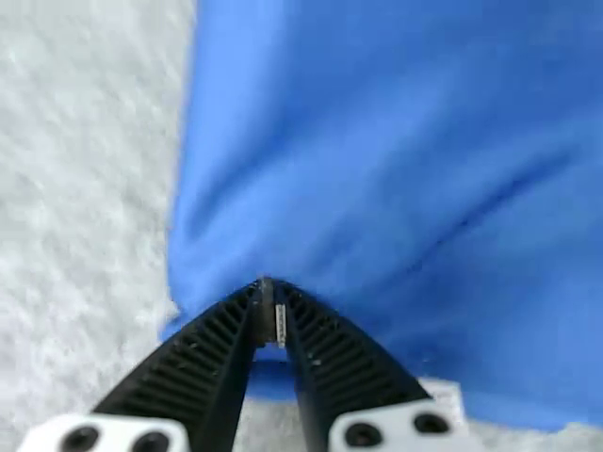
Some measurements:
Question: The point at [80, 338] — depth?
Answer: 0.154 meters

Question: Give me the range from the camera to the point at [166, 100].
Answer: 0.141 meters

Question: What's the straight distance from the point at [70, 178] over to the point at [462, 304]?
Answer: 0.135 meters

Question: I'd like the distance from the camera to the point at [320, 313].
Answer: 0.111 meters

